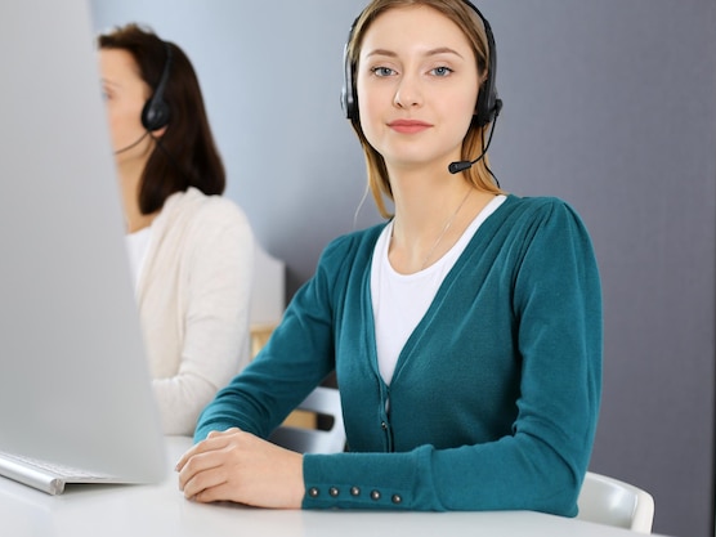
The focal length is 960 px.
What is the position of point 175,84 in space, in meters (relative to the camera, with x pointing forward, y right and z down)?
(2.00, -0.38, -0.39)

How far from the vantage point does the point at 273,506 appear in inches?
37.5

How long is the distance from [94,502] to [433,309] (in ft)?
1.54

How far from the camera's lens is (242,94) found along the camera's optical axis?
3.42m

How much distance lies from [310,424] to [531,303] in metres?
2.09

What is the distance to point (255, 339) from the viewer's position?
292 centimetres

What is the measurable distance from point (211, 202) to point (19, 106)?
56.0 inches

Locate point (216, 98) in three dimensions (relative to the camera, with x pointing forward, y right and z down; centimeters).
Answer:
(352, -52, -63)

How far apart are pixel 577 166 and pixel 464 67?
1.28 m

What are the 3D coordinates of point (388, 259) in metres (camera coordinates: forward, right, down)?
(1.34, 0.04, -0.01)

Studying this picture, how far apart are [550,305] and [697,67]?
4.48 feet

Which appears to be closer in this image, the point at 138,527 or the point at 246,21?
the point at 138,527

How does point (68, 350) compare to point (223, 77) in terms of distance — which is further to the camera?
point (223, 77)

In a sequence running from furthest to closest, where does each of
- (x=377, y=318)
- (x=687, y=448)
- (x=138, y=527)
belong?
(x=687, y=448), (x=377, y=318), (x=138, y=527)

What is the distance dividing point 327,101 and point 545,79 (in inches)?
32.9

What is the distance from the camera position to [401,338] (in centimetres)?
124

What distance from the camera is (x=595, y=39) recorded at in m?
2.40

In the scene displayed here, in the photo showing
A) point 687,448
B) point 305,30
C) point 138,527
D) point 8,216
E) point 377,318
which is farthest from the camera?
point 305,30

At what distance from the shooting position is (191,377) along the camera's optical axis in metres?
1.68

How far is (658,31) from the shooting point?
2.28 meters

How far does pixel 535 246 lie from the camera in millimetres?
1133

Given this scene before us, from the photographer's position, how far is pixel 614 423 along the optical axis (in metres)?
2.39

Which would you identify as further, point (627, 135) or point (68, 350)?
point (627, 135)
